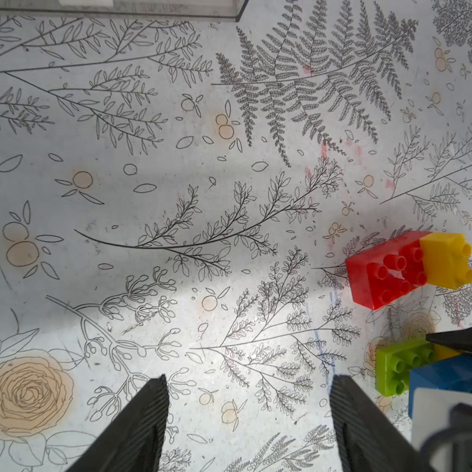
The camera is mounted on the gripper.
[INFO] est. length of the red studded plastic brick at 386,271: 5.1 centimeters.
